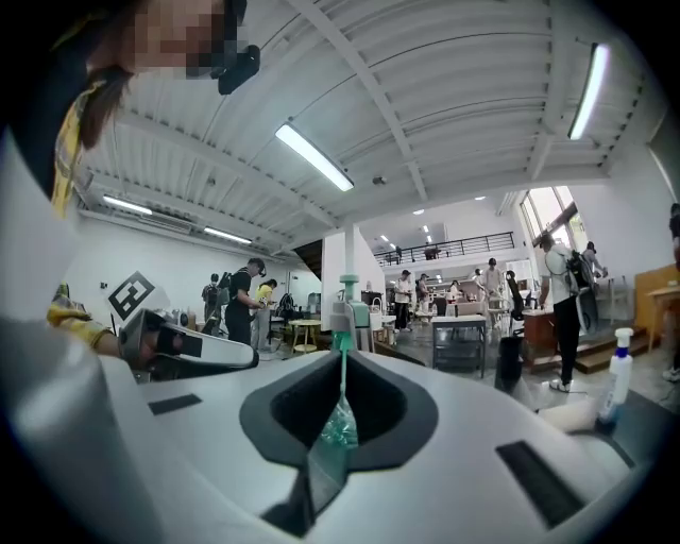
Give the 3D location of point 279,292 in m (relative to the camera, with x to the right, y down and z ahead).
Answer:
(-2.050, 0.711, 5.008)

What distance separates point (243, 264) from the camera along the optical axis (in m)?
4.630

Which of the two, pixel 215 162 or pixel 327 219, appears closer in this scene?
pixel 215 162

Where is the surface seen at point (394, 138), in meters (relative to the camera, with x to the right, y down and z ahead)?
(0.636, -1.626, 1.590)

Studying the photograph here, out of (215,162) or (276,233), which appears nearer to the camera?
(215,162)

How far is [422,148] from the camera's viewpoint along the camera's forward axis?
66.02 inches

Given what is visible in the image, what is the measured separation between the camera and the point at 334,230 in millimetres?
3570

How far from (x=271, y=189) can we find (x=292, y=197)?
1.371 ft

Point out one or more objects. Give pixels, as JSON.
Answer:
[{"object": "bottle", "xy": [617, 376]}]

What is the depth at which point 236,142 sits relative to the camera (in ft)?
4.917

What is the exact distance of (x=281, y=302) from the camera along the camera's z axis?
362.8 centimetres

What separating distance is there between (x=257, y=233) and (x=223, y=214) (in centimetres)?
97.4

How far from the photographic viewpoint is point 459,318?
1.894m

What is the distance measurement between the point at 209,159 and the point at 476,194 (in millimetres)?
3979

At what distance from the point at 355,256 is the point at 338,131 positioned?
2.140 metres

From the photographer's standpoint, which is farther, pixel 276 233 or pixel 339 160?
pixel 276 233

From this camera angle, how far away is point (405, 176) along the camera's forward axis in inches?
88.51

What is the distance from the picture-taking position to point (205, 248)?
3.838m
